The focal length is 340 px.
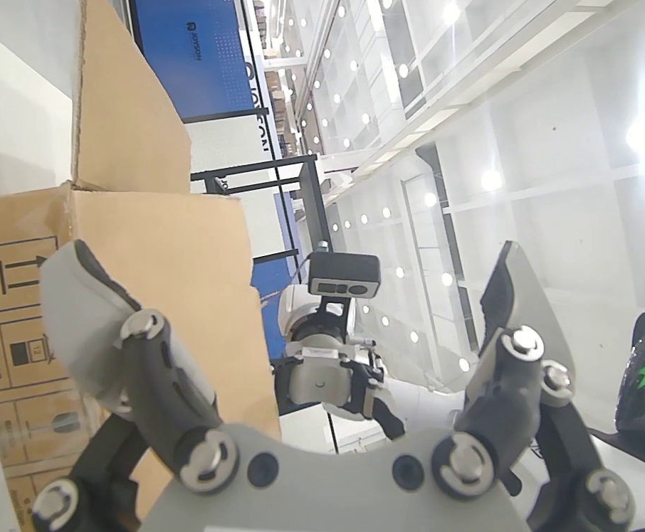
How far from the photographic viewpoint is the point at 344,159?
5754mm

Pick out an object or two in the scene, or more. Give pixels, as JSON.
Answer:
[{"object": "box", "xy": [115, 248]}]

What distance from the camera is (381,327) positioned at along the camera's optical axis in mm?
6974

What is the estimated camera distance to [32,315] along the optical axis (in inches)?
6.94

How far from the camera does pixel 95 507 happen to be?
7.5 cm

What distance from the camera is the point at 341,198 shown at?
6648 mm

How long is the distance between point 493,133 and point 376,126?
1839 millimetres

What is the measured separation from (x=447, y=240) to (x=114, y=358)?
6.036m

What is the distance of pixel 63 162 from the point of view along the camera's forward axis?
0.475 meters

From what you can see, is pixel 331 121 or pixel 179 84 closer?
pixel 179 84

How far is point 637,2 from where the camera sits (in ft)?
11.280

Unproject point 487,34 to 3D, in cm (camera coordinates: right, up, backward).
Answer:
(218.3, 305.4, -405.3)

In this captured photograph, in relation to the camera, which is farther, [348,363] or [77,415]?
[348,363]

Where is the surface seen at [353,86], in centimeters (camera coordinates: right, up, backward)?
(51.0, 297.9, -536.4)

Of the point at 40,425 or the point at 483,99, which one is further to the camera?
the point at 483,99

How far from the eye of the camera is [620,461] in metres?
0.423

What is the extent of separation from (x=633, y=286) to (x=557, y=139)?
2.025 metres

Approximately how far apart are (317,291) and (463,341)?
6000 millimetres
